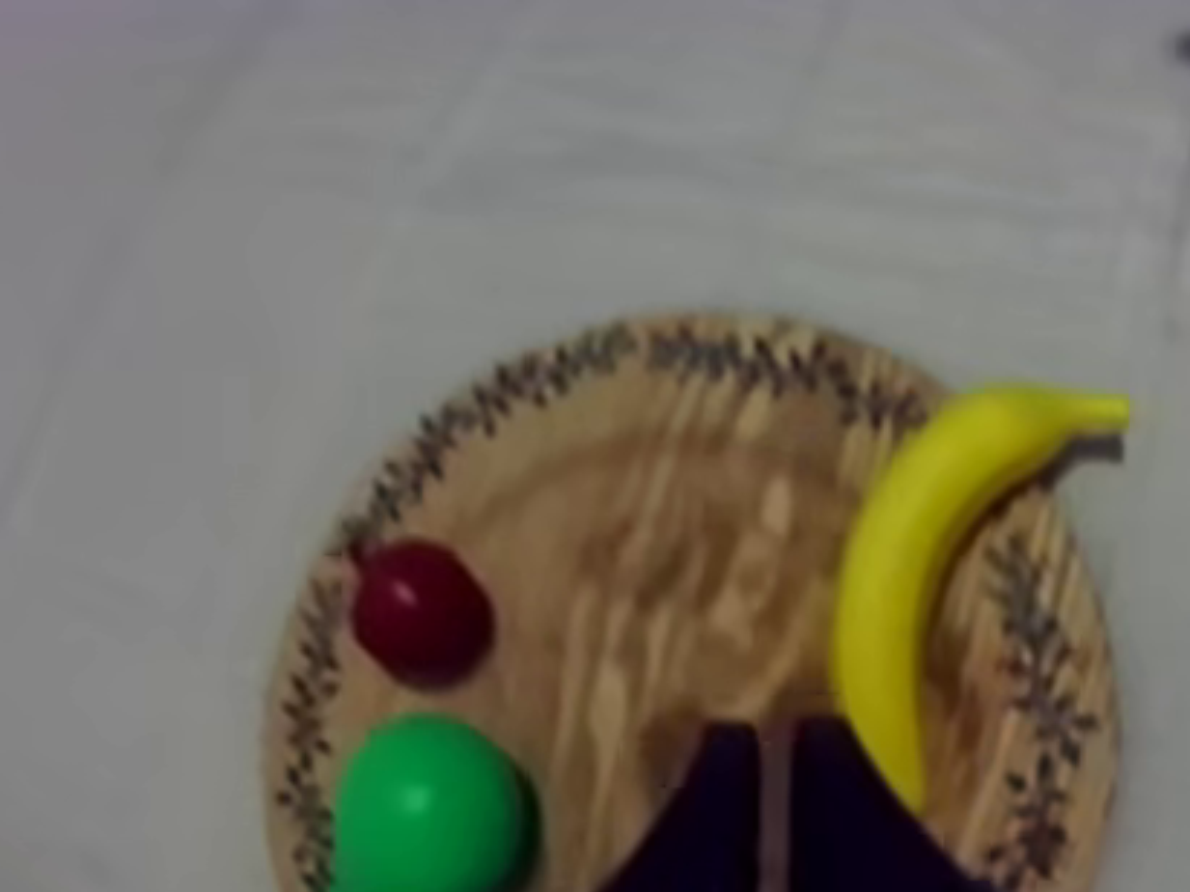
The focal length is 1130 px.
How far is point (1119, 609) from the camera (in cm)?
37.1
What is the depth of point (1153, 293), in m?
0.407
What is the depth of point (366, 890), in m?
0.367
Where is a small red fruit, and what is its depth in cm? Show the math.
Position in the image: (424, 615)
Opposite edges: (364, 556), (472, 665)
Size in the image = sqrt((472 - 364)^2 + (665 - 556)^2) = 153 px
True size: about 5.9 cm
Distance from the camera = focal length * true size / size in the image = 1130 * 5.9 / 153 = 43.6 cm
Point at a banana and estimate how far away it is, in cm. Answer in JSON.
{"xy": [997, 432], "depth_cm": 36.1}
